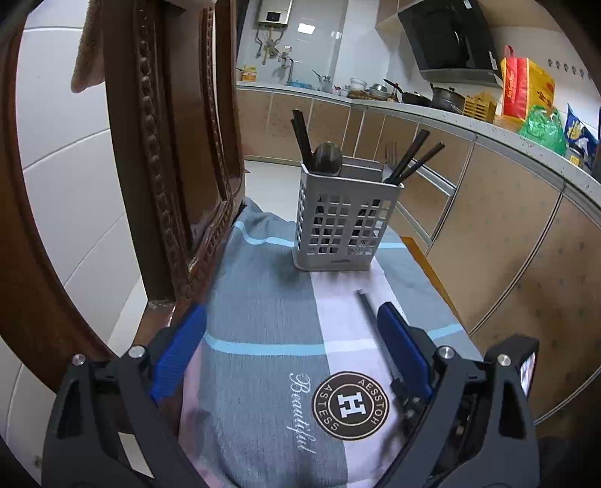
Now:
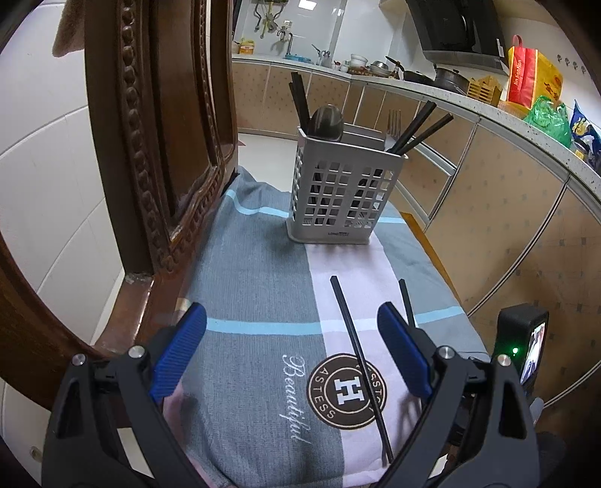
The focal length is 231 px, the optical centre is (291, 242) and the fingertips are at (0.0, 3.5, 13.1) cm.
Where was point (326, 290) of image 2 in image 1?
[329, 314]
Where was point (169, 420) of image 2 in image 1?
[184, 431]
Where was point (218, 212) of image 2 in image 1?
[228, 243]
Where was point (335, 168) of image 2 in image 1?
[335, 200]
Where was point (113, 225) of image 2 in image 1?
[138, 258]
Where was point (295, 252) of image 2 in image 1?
[300, 279]
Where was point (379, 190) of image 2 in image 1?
[378, 219]
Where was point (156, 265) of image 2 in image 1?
[177, 293]
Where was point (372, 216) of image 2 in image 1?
[372, 243]
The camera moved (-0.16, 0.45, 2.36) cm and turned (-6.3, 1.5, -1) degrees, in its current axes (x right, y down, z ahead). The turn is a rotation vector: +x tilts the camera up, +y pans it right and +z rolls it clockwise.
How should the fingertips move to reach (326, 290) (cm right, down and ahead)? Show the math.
Same point in image 1: (329, 314)
Lens distortion: small
Corrected for the turn = (329, 314) rotated by (6.3, -1.5, 1) degrees = (321, 287)
Disparity in x = 321 - 326 = -5 px, too small to triangulate
Depth by eye: about 28.0 cm
Right of the camera = (x - centre x) * depth / focal length = (326 - 291) * 28.0 / 231 = 4.2 cm
Down from the camera = (y - centre y) * depth / focal length = (290 - 242) * 28.0 / 231 = 5.8 cm
Offset = (right, down, depth) - fingertips = (4.2, 5.8, 28.0) - (0.0, 3.5, 13.1) = (4.2, 2.3, 14.9) cm
Would closing now pinch that exact spot? no
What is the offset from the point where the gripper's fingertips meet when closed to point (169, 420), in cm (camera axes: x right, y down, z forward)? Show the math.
Same point in image 1: (184, 431)
Lens distortion: too large to triangulate
Depth by eye: about 12.4 cm
Right of the camera: about -9.8 cm
Down from the camera: about 14.4 cm
Offset = (right, down, depth) - fingertips = (-9.8, 14.4, 12.4) - (0.0, 3.5, 13.1) = (-9.8, 10.9, -0.7) cm
Would closing now pinch that exact spot? no
